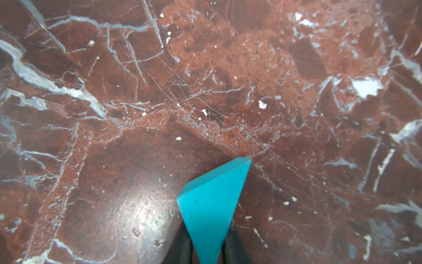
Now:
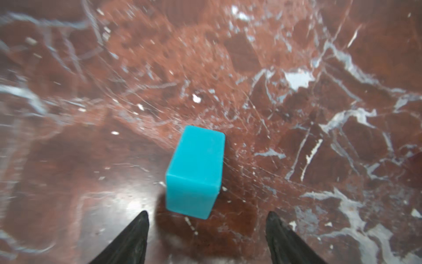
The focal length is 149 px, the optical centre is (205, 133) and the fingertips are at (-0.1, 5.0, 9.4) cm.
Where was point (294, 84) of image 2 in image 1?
[362, 92]
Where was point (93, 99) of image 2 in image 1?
[155, 102]
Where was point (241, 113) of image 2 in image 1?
[309, 120]
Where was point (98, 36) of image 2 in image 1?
[159, 39]
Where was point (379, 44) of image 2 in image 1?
out of view
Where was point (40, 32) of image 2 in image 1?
[98, 34]
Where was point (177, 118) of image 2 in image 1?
[243, 125]
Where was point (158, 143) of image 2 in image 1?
[223, 150]
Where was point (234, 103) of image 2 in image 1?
[301, 110]
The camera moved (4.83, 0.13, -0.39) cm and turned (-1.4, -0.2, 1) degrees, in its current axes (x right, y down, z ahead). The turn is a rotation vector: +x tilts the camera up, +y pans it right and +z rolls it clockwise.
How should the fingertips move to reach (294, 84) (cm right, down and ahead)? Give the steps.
In image 1: (362, 92)
Lens distortion: small
Corrected for the turn = (362, 92) rotated by (1.4, 0.2, -1) degrees = (363, 85)
Shift in x = 363 − 294 = 69 px
Pixels from centre = 363 − 205 = 158 px
Depth = (focal length × move right − pixels from centre × move ahead) / shift = (149 × 4.83 − 158 × (-0.39)) / 69 = (719.67 − (-61.62)) / 69 = 781.29 / 69 = 11.3 cm
Right of the camera ≈ 6.7 cm
Down from the camera ≈ -3.4 cm
From the fingertips = (right, down, depth) − fingertips = (6.7, -3.4, 11.3) − (-0.1, 5.0, 9.4) = (6.8, -8.4, 1.9) cm
Between the fingers? no
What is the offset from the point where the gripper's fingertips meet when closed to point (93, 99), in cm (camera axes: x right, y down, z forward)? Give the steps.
In image 1: (155, 102)
Lens distortion: small
Corrected for the turn = (155, 102) rotated by (1.4, 0.2, -1) degrees = (155, 99)
Shift in x = 155 − 93 = 62 px
Pixels from centre = 155 − 205 = -50 px
Depth = (focal length × move right − pixels from centre × move ahead) / shift = (149 × 4.83 − (-50) × (-0.39)) / 62 = (719.67 − 19.5) / 62 = 700.17 / 62 = 11.3 cm
Right of the camera ≈ -8.5 cm
Down from the camera ≈ -2.4 cm
From the fingertips = (right, down, depth) − fingertips = (-8.5, -2.4, 11.3) − (-0.1, 5.0, 9.4) = (-8.4, -7.4, 1.9) cm
Between the fingers? no
